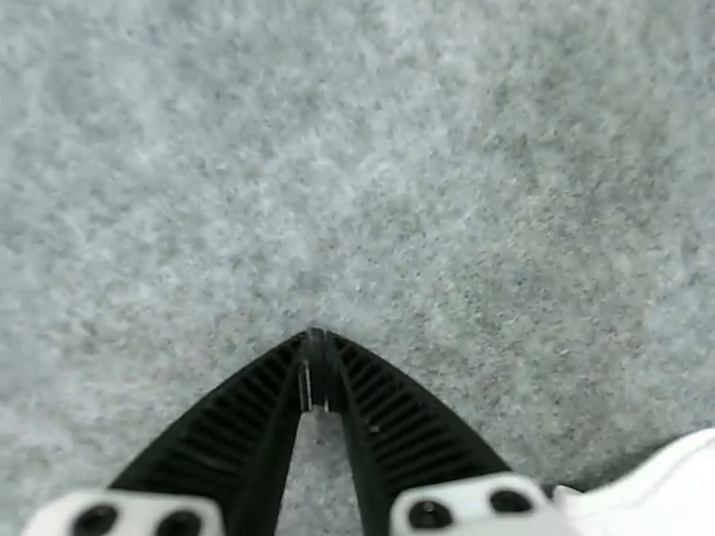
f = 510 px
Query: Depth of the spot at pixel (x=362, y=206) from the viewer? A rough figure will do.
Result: 0.11m.
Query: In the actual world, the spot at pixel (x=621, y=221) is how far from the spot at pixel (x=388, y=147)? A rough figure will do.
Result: 0.06m.
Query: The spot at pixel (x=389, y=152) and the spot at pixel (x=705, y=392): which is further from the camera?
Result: The spot at pixel (x=705, y=392).
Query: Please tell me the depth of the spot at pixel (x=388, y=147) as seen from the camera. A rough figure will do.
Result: 0.11m.
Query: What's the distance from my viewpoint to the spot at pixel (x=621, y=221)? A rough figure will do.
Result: 0.12m.
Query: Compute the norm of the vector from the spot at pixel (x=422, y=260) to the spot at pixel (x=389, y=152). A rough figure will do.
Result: 0.03m.
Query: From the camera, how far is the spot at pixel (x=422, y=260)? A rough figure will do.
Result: 0.12m.
